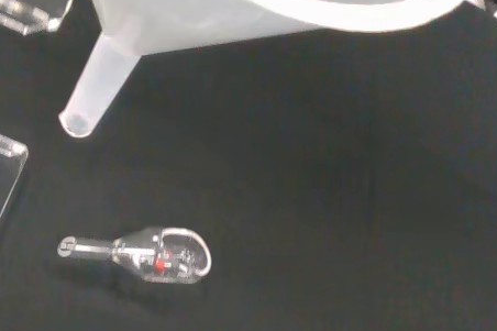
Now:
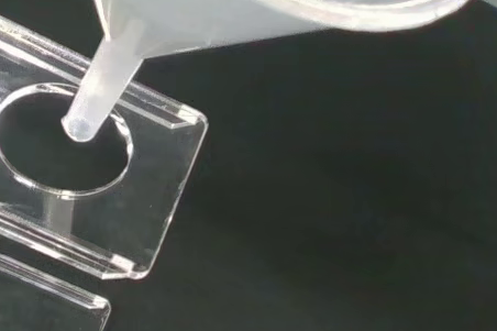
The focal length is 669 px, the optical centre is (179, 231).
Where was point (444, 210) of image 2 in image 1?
[310, 97]
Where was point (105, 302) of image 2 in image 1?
[23, 148]
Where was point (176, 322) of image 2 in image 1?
[85, 170]
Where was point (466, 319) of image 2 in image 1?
[326, 179]
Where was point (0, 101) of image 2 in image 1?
out of view
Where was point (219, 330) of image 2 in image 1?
[122, 177]
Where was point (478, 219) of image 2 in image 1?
[338, 105]
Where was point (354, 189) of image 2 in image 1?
[235, 76]
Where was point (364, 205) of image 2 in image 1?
[243, 89]
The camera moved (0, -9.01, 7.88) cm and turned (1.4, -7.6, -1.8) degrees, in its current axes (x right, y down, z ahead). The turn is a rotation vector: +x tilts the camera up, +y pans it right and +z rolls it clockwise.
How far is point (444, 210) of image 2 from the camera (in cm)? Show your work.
Same point in image 1: (310, 97)
Lens distortion: small
Without the rotation = (310, 97) rotated by (-1.4, 7.6, 1.8) degrees = (408, 115)
Parallax in y = 115 - 210 = -95 px
Pixels from centre = 115 - 231 = -116 px
Depth = (focal length * move down - pixels from centre * move ahead) / parallax = (669 * (-9.01) - (-116) * 7.88) / (-95) = (-6027.69 - (-914.08)) / (-95) = -5113.61 / (-95) = 53.8 cm
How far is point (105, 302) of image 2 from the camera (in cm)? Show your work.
Same point in image 1: (23, 148)
Lens distortion: small
Without the rotation = (23, 148) rotated by (-1.4, 7.6, 1.8) degrees = (117, 163)
Parallax in y = 163 - 302 = -139 px
Pixels from centre = 163 - 231 = -68 px
Depth = (focal length * move down - pixels from centre * move ahead) / parallax = (669 * (-9.01) - (-68) * 7.88) / (-139) = (-6027.69 - (-535.84)) / (-139) = -5491.85 / (-139) = 39.5 cm
